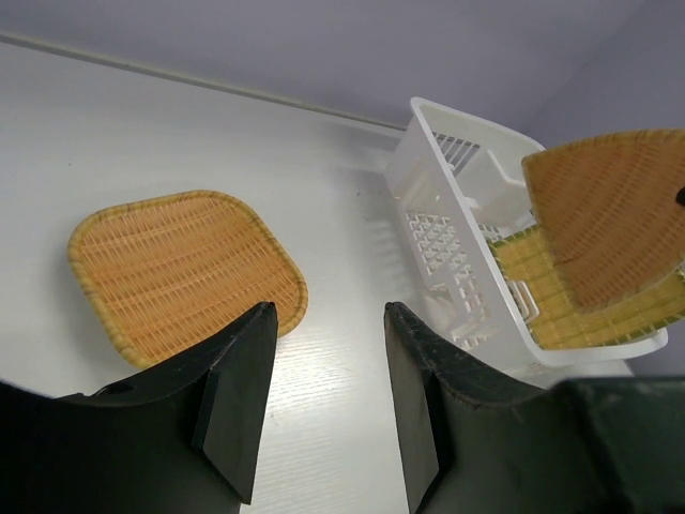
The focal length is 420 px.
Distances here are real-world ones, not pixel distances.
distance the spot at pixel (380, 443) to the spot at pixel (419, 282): 0.246 m
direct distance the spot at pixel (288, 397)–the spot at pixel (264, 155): 0.356 m
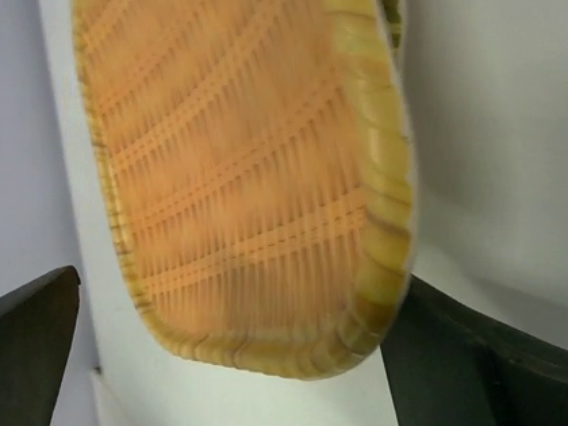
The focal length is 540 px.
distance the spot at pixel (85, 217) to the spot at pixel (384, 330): 0.442 m
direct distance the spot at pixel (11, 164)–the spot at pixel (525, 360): 0.530 m
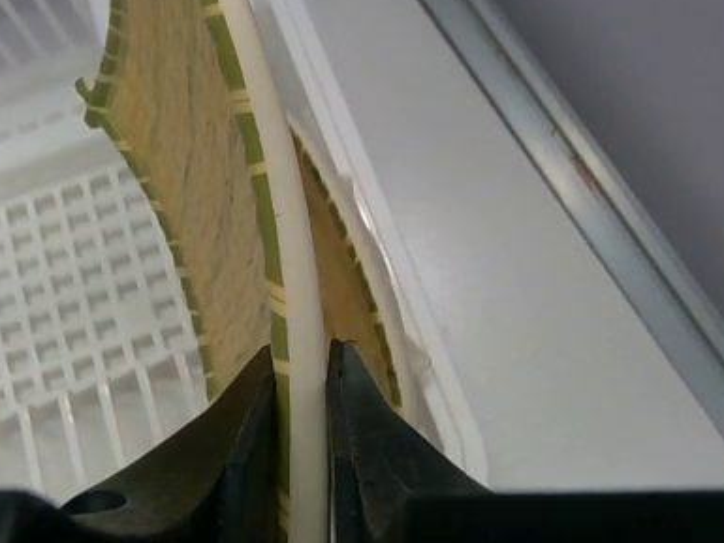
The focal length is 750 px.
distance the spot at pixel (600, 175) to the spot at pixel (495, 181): 0.077 m
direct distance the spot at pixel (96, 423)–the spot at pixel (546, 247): 0.301 m
